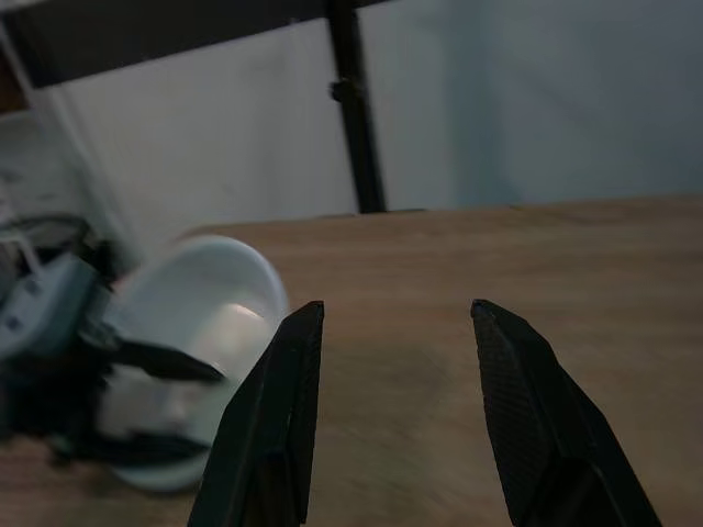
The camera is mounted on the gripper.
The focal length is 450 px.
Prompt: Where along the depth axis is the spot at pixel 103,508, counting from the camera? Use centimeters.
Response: 24.2 cm, roughly.

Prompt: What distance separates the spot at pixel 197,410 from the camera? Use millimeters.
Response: 264 mm or so.

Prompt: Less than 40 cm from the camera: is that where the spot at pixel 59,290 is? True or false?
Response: True.

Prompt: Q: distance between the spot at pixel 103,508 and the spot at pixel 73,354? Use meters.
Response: I'd say 0.090 m.

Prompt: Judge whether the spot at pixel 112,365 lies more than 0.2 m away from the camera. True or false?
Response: True.

